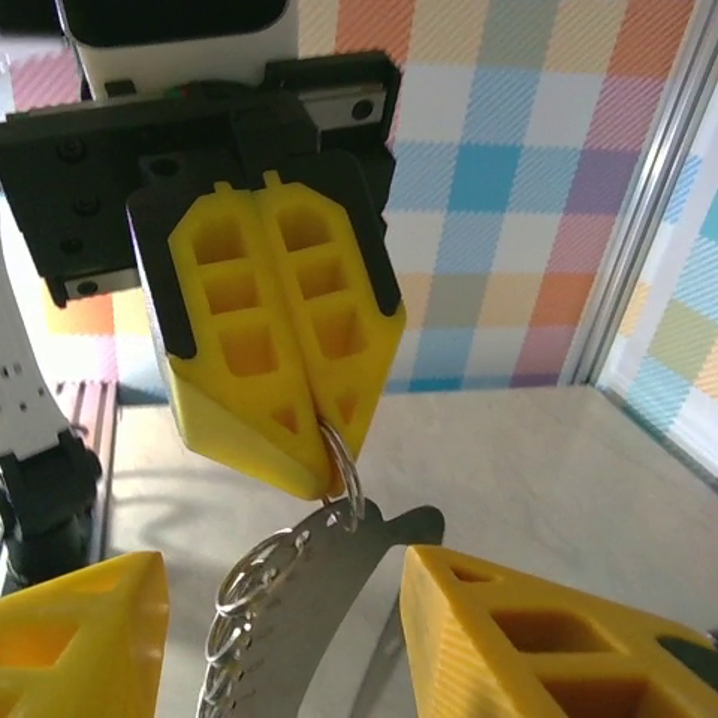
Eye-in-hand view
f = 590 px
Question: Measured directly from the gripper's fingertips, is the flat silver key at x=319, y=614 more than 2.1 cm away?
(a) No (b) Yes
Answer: (b) Yes

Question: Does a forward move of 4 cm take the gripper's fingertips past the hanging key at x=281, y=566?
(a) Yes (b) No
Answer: (a) Yes

